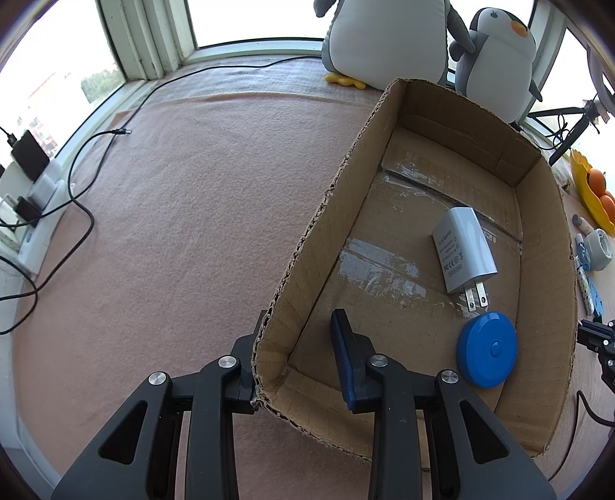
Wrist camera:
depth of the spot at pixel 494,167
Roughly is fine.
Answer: ~18 cm
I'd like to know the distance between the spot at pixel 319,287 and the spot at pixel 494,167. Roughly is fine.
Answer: ~23 cm
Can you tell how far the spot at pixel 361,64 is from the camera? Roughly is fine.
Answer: ~22 cm
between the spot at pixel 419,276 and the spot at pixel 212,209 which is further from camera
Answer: the spot at pixel 212,209
